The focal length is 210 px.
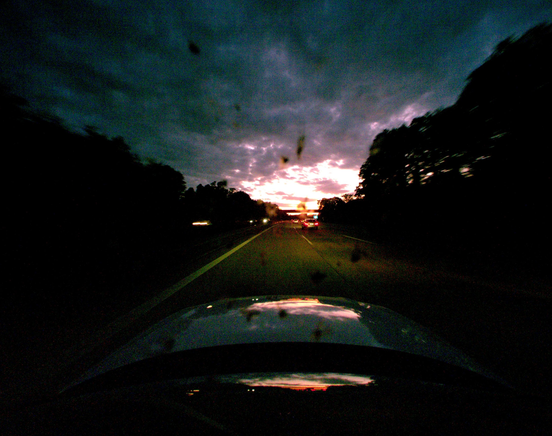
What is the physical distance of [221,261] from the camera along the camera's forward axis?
23.7 ft

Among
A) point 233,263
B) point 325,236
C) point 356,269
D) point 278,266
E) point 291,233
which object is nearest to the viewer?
point 356,269

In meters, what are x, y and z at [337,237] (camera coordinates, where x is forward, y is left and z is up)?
(16.13, -4.48, -1.58)

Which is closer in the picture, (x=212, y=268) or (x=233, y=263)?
(x=212, y=268)

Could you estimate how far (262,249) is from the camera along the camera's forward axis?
10.1 metres

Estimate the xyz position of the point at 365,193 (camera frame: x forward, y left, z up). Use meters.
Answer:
(69.72, -28.88, 7.78)

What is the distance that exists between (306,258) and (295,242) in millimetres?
5312

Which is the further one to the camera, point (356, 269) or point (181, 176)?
point (181, 176)

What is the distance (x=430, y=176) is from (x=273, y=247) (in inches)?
2145

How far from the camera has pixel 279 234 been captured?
63.4ft

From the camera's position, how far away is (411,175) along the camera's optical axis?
60362mm

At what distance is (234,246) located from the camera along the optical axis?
11247 millimetres

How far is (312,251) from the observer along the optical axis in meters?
9.27

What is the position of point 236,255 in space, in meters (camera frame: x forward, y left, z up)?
(8.45, 1.76, -1.55)

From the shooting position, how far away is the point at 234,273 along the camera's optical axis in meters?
5.57

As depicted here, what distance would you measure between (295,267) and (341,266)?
4.66ft

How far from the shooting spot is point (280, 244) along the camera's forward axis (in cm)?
1190

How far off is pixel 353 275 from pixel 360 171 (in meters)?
70.9

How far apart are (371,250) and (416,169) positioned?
53.5m

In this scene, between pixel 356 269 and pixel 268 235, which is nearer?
pixel 356 269

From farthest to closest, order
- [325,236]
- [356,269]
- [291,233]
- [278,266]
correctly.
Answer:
[291,233] → [325,236] → [278,266] → [356,269]

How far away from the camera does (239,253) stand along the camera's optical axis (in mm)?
8974

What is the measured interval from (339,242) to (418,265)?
606 cm
